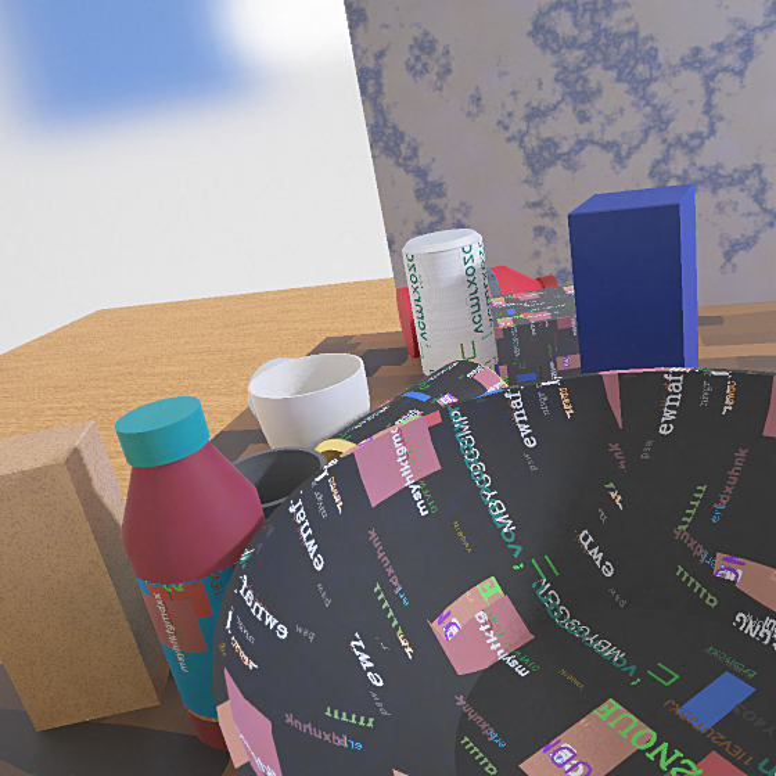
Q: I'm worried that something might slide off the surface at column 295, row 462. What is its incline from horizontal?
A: roughly 90 deg
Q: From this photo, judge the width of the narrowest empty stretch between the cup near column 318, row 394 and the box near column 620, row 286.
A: roughly 5 inches
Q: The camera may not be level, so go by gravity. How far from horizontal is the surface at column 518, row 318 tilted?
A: roughly 1 deg
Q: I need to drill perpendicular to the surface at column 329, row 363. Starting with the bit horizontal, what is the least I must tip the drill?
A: roughly 1 deg
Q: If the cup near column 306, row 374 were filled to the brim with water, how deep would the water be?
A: roughly 3 inches
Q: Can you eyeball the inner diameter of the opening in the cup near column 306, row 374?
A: roughly 3 inches
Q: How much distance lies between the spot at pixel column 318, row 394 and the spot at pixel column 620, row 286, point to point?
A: roughly 7 inches
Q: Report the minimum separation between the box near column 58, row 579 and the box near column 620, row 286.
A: roughly 11 inches
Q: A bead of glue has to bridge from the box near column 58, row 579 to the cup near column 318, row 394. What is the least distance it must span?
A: roughly 5 inches
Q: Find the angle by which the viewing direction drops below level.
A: roughly 21 deg
